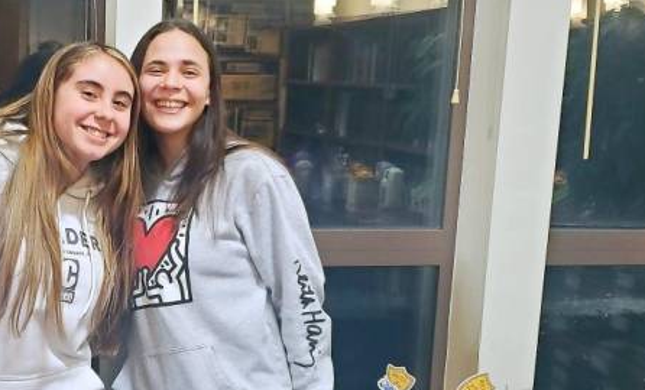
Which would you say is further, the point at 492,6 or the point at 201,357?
the point at 492,6

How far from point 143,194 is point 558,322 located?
4.79ft

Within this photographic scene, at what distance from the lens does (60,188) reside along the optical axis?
1574 mm

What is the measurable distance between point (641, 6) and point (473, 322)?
1.01 meters

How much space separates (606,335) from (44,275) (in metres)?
1.84

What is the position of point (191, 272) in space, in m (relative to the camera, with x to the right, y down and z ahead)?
(-0.25, 0.15, 1.66)

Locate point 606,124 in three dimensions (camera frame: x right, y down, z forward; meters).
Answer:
(0.82, -0.20, 2.55)

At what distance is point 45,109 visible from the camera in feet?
5.03

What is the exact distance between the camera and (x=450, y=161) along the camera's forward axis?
2.45m

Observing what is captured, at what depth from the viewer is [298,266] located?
1.70 meters

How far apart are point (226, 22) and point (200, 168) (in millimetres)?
688

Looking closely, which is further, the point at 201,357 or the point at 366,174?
the point at 366,174

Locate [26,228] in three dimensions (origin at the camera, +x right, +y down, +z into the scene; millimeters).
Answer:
(-514, 59, 1485)

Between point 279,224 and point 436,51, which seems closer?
point 279,224

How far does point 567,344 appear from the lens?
267 cm

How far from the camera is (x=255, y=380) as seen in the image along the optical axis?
1.70m

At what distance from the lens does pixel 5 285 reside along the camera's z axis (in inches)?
57.9

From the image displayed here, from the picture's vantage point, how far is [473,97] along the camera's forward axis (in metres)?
2.42

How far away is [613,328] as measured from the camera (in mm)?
2698

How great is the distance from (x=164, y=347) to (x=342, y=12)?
1.10 m

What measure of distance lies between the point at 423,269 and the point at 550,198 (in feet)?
1.32
